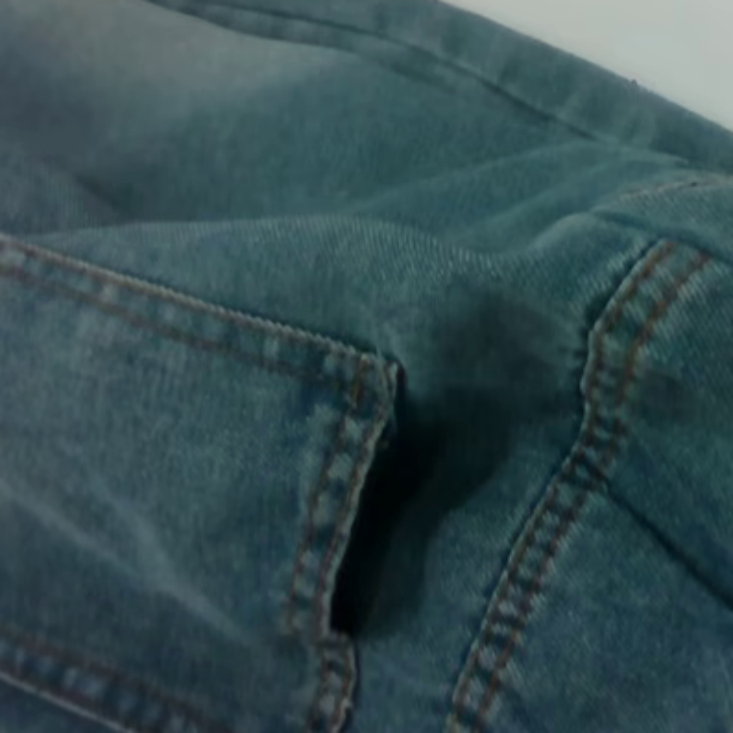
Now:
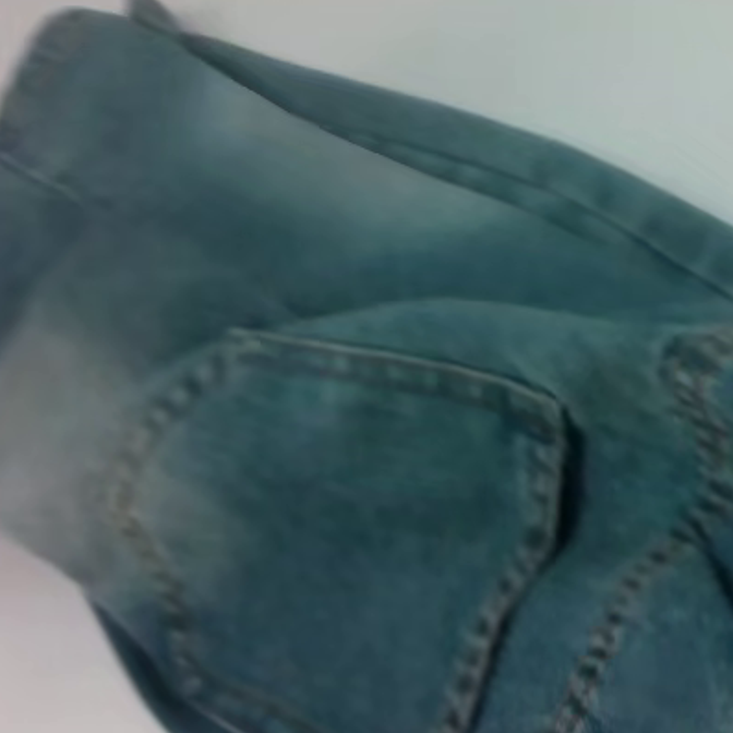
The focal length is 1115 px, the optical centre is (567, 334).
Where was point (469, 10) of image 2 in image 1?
out of view
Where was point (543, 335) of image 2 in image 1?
[390, 202]
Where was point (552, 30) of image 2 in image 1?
out of view
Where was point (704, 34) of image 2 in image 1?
out of view
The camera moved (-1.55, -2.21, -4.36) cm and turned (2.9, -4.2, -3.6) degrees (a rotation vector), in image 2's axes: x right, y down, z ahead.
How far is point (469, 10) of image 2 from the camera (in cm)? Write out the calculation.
Same point in image 1: out of view, so can't triangulate
Depth ≈ 44.7 cm
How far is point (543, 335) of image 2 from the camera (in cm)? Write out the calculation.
Same point in image 1: (390, 202)
Lens distortion: small
Without the rotation = (390, 202) rotated by (-2.9, 4.2, 3.6) degrees = (480, 252)
Shift in y = 252 − 335 = -83 px
Pixels from centre = 252 − 334 = -82 px
Depth = (focal length × move down − pixels from centre × move ahead) / shift = (1115 × (-2.21) − (-82) × (-4.36)) / (-83) = (-2464.15 − 357.52) / (-83) = -2821.67 / (-83) = 34.0 cm
